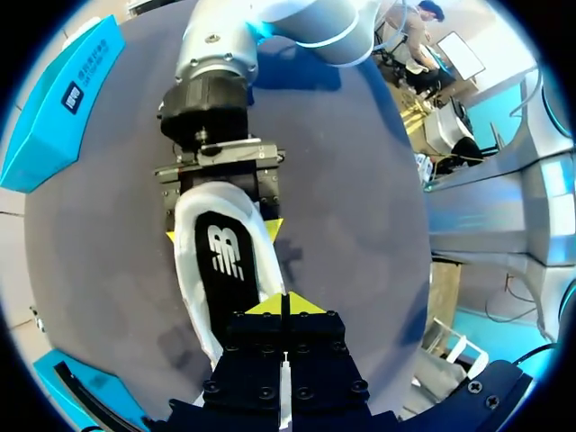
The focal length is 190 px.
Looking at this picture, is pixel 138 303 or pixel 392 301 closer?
pixel 138 303

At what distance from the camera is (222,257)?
0.599ft

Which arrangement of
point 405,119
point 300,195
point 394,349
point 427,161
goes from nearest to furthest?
1. point 300,195
2. point 394,349
3. point 427,161
4. point 405,119

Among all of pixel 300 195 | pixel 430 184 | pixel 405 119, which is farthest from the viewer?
pixel 405 119

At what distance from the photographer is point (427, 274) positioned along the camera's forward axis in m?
0.294

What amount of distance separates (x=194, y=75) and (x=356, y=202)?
263mm

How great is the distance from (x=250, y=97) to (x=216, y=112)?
18.3cm

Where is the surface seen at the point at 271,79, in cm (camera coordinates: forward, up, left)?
(25.1, 23.2, 2.5)

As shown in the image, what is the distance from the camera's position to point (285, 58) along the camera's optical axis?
0.262 metres

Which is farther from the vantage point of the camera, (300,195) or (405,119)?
(405,119)

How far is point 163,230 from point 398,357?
48.3 cm

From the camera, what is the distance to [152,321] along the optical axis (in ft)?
0.614

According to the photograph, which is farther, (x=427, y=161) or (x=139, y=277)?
(x=427, y=161)

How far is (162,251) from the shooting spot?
201 millimetres

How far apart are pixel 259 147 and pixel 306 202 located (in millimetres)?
106

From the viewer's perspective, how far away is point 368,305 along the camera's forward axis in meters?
0.258

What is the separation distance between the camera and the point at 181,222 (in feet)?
0.378

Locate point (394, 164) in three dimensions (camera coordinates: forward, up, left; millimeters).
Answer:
(290, 100, -192)

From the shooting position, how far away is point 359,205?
0.870 feet

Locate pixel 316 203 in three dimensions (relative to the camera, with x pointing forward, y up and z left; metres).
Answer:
(0.250, 0.022, -0.039)

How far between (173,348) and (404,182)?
0.463m

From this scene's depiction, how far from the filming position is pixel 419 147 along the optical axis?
1.352 m

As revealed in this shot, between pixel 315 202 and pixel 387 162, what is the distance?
0.160m
